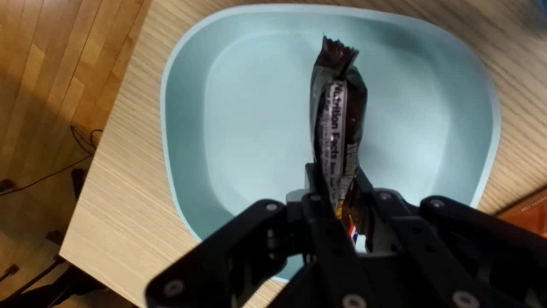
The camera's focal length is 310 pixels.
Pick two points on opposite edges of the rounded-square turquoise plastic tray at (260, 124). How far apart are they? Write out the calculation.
Real size ~ 18.3 cm
Opposite edges: (162, 130), (495, 89)
Apparent size = sqrt((495 - 162)**2 + (130 - 89)**2) = 336 px
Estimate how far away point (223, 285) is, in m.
0.087
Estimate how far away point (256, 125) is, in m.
0.215
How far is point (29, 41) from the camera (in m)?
1.025
